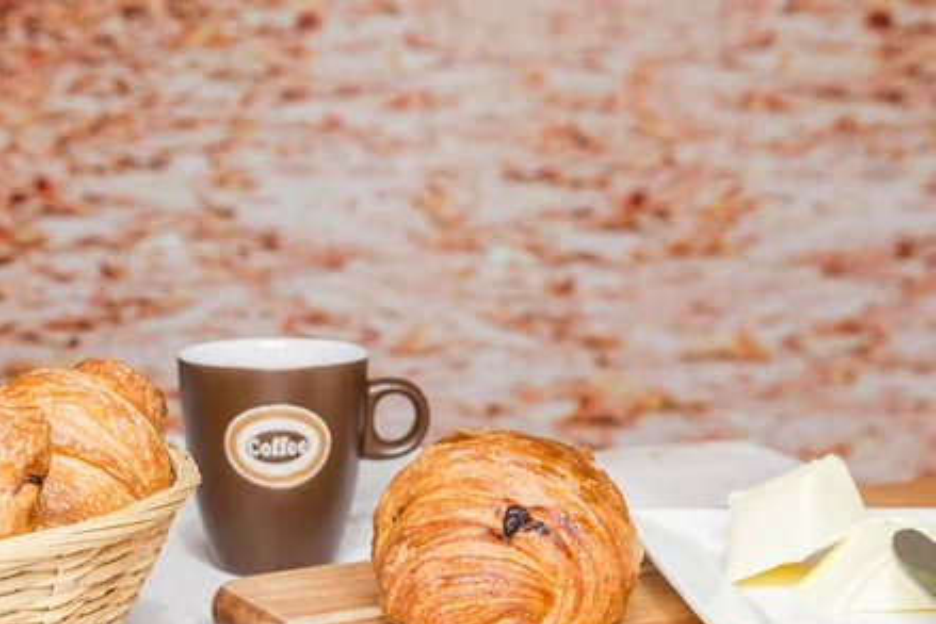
What's the distance from my viewpoint to the cup handle seen at (412, 433)? Answer in a sentence. Answer: The depth at the cup handle seen at (412, 433) is 98.4 centimeters.
What's the distance from my viewpoint to the croissant seen at (504, 546)? Answer in a sentence. Answer: The depth at the croissant seen at (504, 546) is 80.1 centimeters.
What's the distance from my viewpoint to the brown coffee cup seen at (284, 444)? Answer in a sentence. Answer: The depth at the brown coffee cup seen at (284, 444) is 92.1 centimeters.
What's the distance from my viewpoint to the butter pat seen at (792, 516)? Answer in a sentence. Answer: The depth at the butter pat seen at (792, 516) is 85.8 centimeters.
What's the distance from my viewpoint to pixel (465, 552)? Answer in a sentence. Answer: The depth at pixel (465, 552) is 80.4 centimeters.
